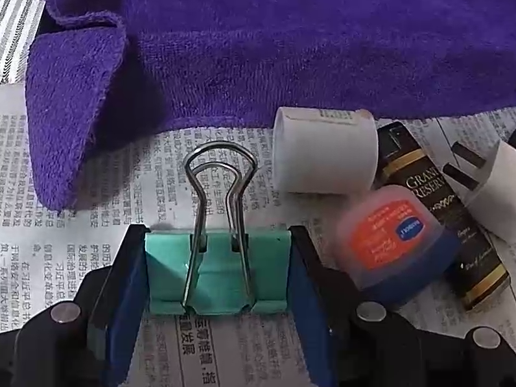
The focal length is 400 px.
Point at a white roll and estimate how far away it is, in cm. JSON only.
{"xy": [325, 152], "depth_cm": 12.0}
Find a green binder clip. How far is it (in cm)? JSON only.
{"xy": [207, 272], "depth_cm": 10.6}
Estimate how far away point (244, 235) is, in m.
0.107
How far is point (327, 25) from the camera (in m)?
0.189
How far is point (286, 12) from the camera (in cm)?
19.3
